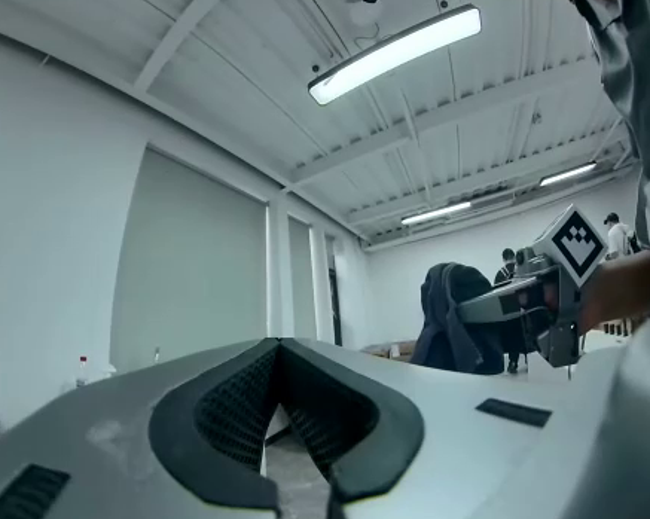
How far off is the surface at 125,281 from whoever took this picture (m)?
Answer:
1.086 m.
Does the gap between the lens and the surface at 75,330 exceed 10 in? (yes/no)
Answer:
Yes.
